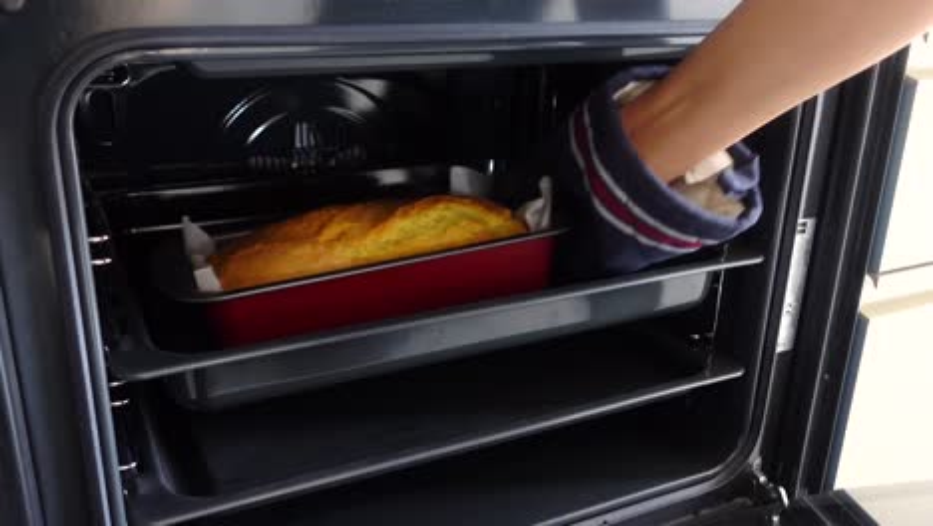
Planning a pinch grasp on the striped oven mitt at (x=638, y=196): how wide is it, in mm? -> 150 millimetres
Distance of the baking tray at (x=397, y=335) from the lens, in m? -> 0.952 metres
